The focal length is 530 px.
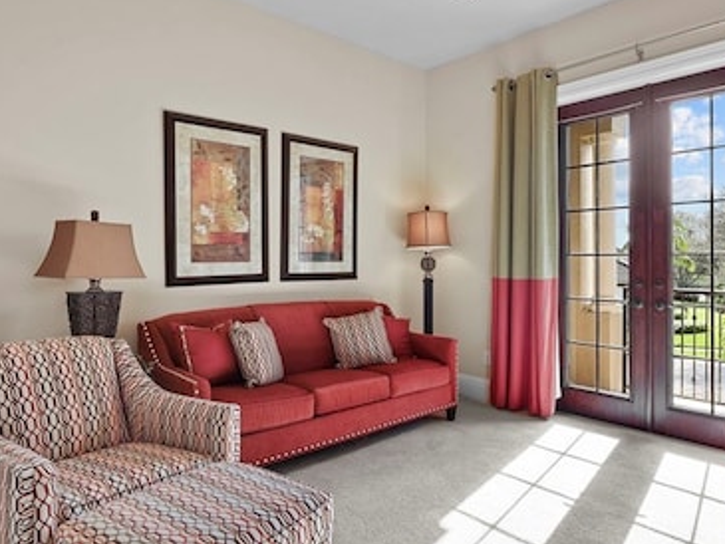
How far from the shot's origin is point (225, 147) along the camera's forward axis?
12.3 ft

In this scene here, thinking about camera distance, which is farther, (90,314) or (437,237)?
(437,237)

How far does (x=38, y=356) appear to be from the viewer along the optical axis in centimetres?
223

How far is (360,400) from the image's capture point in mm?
3309

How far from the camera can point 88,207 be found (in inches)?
129

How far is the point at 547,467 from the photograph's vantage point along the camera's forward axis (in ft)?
9.67

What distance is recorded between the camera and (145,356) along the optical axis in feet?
10.8

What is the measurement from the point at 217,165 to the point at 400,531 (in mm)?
2556

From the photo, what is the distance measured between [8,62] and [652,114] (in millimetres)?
3785

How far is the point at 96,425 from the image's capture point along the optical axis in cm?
227

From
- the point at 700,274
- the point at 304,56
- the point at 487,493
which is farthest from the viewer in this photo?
the point at 304,56

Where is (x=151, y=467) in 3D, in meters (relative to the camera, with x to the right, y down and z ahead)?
(-0.71, 0.68, 1.99)

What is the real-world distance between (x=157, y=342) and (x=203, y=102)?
1.59 metres

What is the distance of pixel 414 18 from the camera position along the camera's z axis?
3850mm

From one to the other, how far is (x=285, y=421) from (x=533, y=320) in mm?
1955

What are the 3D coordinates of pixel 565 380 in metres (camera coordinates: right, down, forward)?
(1.58, 0.83, 3.97)

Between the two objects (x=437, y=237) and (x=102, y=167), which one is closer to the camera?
(x=102, y=167)

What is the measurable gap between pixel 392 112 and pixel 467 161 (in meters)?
0.82

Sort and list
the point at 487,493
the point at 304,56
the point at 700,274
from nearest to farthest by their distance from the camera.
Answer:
1. the point at 487,493
2. the point at 700,274
3. the point at 304,56

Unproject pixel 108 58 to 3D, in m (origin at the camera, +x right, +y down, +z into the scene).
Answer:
(-1.45, -1.25, 3.30)

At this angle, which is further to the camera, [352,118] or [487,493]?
[352,118]

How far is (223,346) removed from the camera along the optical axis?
3215mm

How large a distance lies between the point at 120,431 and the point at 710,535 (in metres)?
2.51
